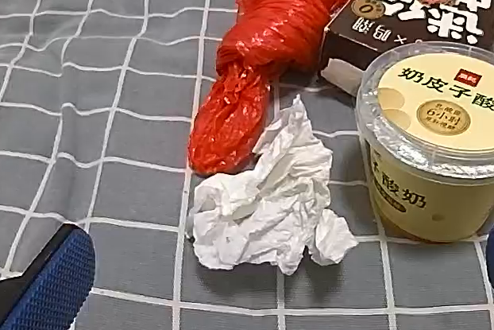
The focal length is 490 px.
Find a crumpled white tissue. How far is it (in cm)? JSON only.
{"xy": [267, 199], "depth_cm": 21.5}
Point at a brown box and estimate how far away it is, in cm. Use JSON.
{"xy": [416, 5], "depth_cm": 29.3}
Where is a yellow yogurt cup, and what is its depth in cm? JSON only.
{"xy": [448, 148], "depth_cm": 18.2}
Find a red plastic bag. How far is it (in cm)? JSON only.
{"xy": [279, 25], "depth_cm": 27.7}
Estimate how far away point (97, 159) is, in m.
0.26
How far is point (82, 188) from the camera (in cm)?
24.2
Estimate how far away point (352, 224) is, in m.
0.23
